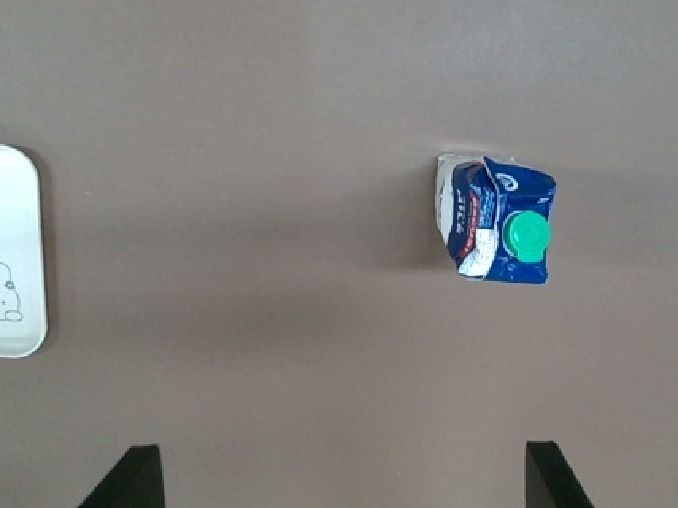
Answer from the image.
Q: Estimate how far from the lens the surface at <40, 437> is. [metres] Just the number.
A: 0.702
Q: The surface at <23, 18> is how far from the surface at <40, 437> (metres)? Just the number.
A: 0.439
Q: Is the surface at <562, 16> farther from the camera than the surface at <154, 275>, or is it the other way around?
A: surface at <154, 275>
